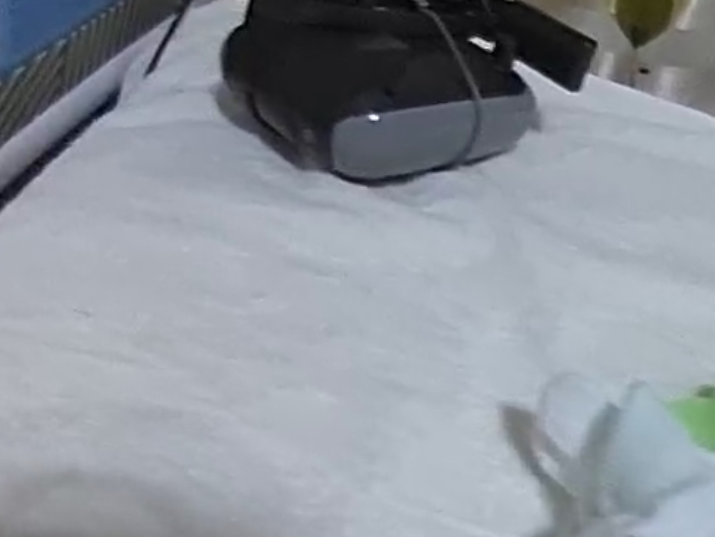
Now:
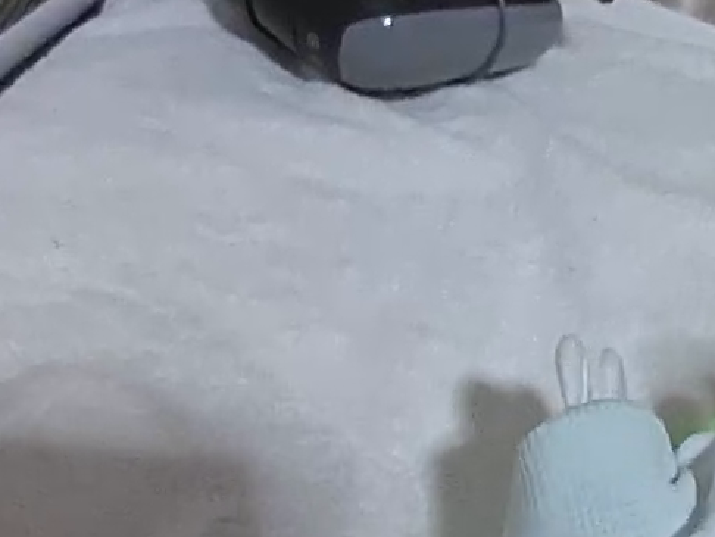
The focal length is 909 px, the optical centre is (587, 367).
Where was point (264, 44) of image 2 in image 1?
[264, 136]
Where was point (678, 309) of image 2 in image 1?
[633, 368]
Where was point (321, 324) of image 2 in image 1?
[316, 384]
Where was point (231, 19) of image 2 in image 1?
[235, 112]
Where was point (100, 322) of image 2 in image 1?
[127, 383]
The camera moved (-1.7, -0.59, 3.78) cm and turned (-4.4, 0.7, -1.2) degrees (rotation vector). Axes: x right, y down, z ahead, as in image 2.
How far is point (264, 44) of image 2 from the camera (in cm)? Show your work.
Same point in image 1: (264, 136)
Lens distortion: too large to triangulate
Depth by eye ≈ 33.9 cm
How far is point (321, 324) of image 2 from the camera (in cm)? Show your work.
Same point in image 1: (316, 384)
Lens distortion: too large to triangulate
Depth by eye ≈ 23.7 cm
